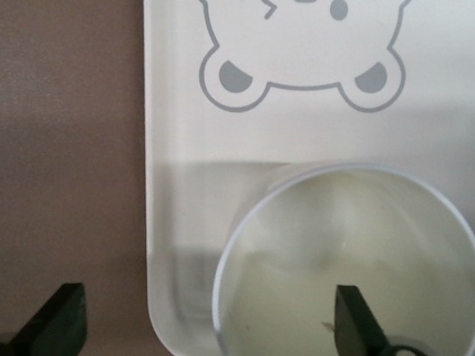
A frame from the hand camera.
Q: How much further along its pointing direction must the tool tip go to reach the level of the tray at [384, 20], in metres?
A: 0.041 metres
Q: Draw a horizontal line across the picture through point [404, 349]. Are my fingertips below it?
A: No
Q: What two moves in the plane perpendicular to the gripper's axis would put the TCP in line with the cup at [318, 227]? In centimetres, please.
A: 4.7 centimetres right / 2.2 centimetres up
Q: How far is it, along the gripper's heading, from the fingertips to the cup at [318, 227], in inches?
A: 1.4 inches
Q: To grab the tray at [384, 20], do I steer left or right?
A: Right
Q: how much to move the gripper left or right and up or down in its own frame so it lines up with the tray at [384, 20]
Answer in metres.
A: 0.077 metres right / 0.116 metres up
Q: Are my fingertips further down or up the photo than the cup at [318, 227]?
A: Down
